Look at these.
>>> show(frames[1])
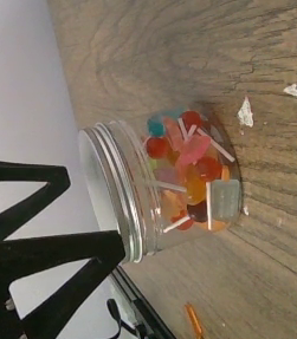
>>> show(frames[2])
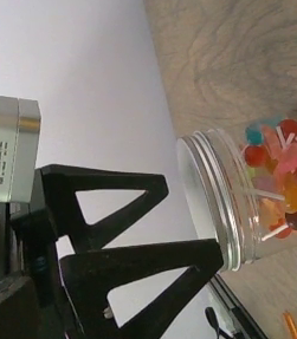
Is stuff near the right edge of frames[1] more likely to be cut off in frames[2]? yes
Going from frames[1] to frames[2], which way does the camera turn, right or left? left
